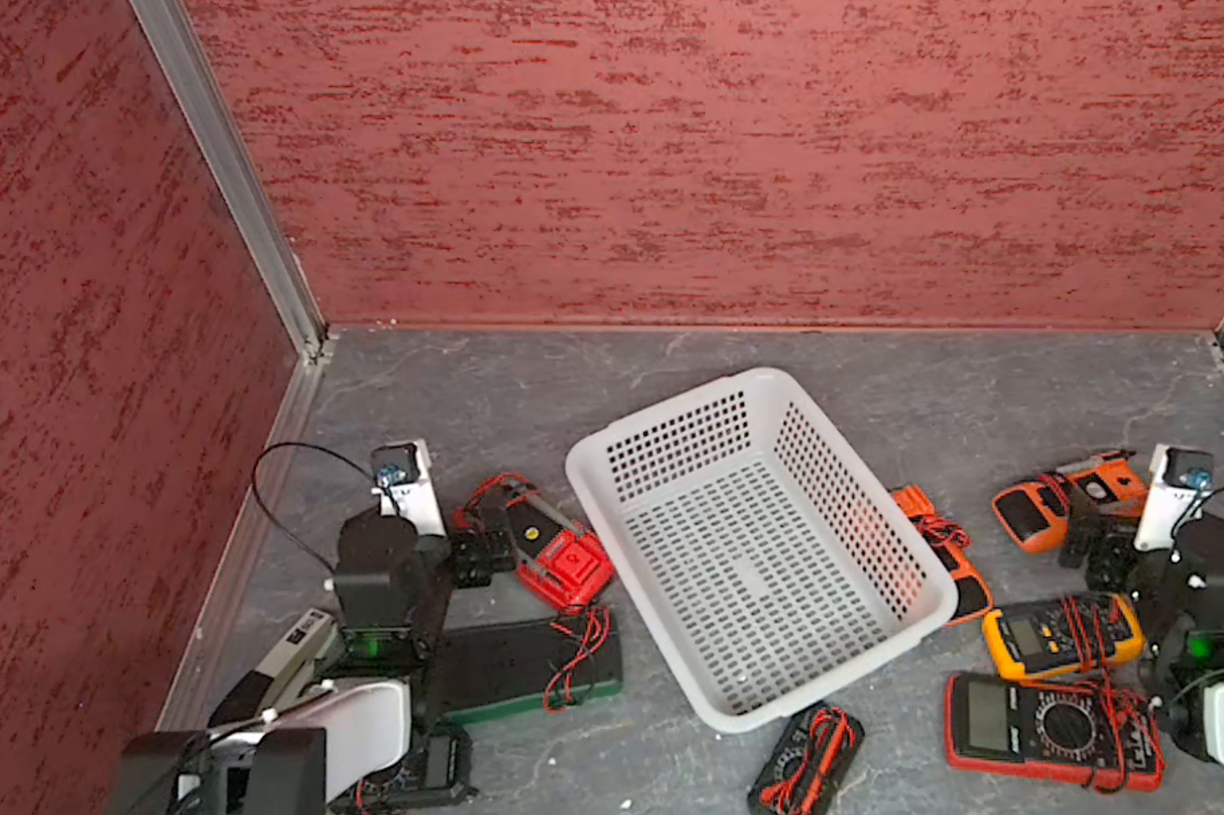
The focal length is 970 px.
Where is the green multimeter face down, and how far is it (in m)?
(488, 668), 0.915 m
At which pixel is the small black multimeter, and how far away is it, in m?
(445, 767), 0.844 m
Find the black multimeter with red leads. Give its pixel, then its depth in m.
(791, 794), 0.822 m
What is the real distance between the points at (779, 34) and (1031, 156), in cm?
31.7
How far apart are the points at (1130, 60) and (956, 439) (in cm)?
43.6
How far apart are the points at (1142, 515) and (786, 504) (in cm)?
37.2
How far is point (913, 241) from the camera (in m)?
1.17
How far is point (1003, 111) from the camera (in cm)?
102.9
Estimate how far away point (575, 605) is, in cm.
95.1
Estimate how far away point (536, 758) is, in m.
0.89
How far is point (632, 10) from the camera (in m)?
0.94
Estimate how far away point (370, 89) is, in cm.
101.3
